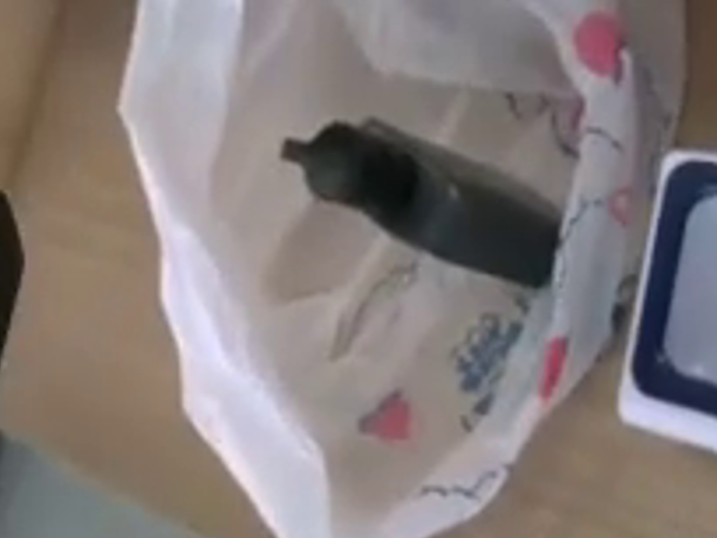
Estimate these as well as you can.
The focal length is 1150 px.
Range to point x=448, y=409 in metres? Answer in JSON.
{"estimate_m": 0.547}
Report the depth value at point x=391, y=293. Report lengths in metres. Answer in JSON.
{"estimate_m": 0.585}
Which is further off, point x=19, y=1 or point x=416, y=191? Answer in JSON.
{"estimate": "point x=19, y=1"}
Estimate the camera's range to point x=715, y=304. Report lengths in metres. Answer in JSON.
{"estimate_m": 0.410}
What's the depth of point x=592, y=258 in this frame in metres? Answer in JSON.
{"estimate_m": 0.466}
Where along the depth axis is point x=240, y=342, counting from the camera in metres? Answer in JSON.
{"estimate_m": 0.508}
